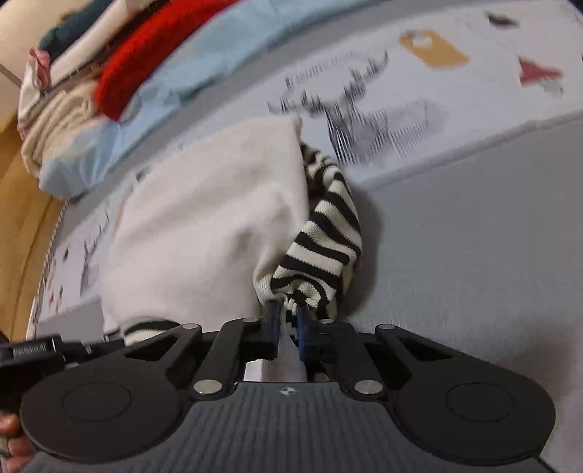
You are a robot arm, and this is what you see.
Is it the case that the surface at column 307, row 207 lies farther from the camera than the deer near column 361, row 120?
no

